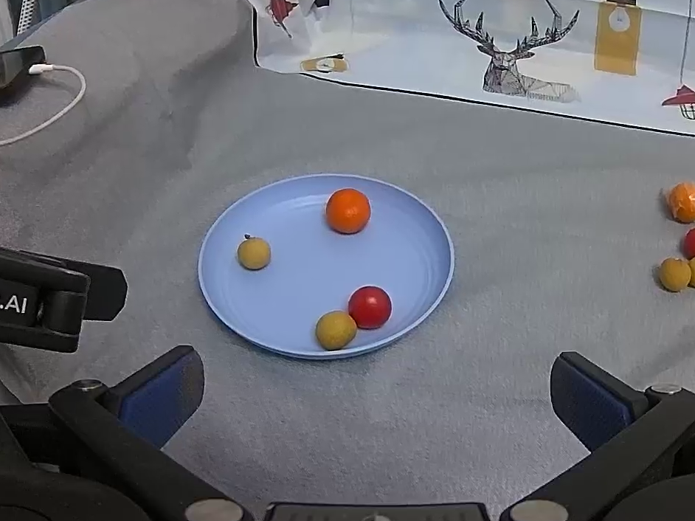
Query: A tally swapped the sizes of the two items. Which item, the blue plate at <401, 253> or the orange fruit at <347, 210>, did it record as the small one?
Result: The blue plate
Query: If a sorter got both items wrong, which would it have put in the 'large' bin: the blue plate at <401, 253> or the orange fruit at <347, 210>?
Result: The orange fruit
